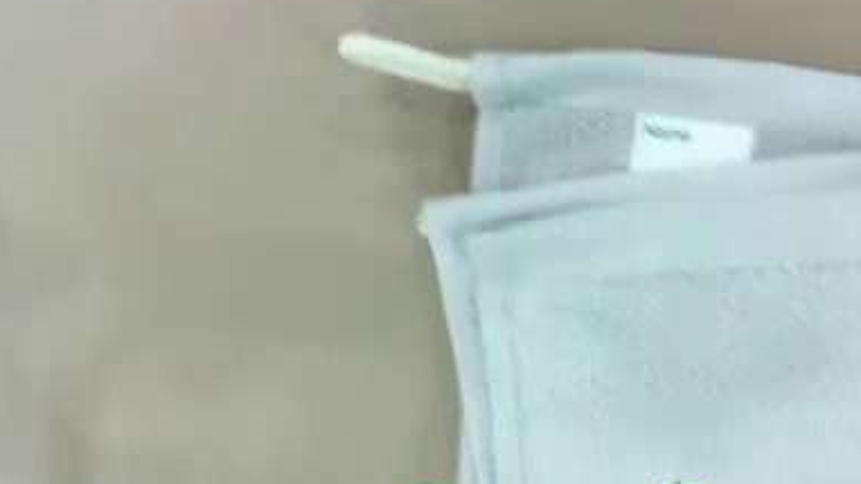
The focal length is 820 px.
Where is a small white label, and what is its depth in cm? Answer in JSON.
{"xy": [693, 142], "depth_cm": 20.7}
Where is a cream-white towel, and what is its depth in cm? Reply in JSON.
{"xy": [774, 359], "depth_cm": 21.5}
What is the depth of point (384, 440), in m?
0.254
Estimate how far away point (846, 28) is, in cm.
19.7
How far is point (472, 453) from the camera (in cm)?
23.8
